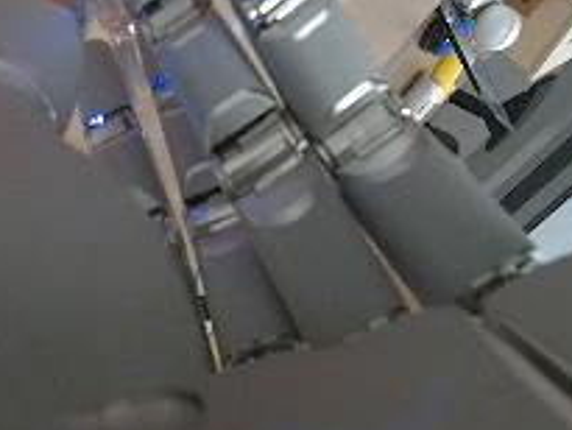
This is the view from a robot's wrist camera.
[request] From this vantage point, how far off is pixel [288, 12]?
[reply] Its depth is about 4.4 inches.
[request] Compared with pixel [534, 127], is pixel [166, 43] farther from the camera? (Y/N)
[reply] N
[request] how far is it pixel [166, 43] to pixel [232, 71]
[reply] I get 0.6 inches.
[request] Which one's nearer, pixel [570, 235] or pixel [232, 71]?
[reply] Pixel [232, 71] is nearer the lens.
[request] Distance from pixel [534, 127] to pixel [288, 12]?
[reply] They're about 84.0 inches apart.
